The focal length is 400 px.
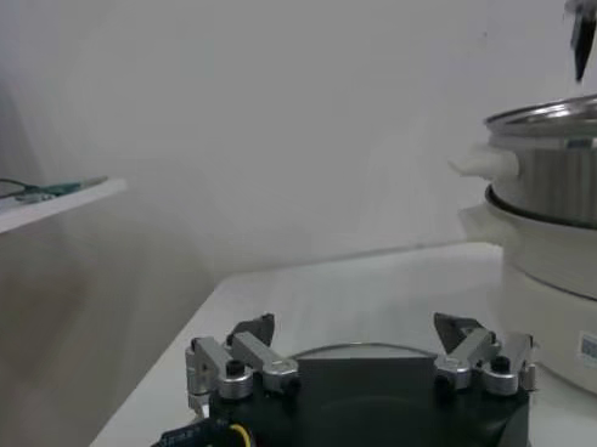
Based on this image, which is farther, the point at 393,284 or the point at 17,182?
the point at 17,182

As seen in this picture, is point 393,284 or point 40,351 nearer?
point 393,284

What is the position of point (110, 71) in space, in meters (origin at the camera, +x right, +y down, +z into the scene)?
(-0.312, -0.254, 0.694)

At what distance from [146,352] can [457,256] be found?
63.7cm

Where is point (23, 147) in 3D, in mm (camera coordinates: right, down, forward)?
(-491, -136, 760)

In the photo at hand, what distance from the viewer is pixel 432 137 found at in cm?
62.8

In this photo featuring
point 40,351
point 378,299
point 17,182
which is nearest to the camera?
point 378,299

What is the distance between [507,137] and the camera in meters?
0.309

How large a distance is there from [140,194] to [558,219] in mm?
667

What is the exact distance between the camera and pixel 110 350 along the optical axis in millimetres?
849

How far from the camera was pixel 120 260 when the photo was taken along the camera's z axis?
2.583 ft

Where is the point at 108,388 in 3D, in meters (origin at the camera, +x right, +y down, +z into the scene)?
(-0.401, 0.350, 0.878)

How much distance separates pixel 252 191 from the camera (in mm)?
706

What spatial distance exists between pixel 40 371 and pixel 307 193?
0.702 meters

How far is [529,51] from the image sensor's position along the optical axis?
56.8 centimetres

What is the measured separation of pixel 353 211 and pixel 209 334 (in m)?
0.307

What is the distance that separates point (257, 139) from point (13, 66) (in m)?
0.435

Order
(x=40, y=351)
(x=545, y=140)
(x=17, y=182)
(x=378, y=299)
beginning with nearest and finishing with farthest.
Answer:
(x=545, y=140), (x=378, y=299), (x=17, y=182), (x=40, y=351)

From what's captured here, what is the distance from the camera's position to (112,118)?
0.715 m

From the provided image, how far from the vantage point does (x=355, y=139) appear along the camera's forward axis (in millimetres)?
651

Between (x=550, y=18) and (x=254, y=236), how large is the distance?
0.578 metres

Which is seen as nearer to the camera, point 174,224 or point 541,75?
point 541,75

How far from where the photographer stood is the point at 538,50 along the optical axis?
0.565 m
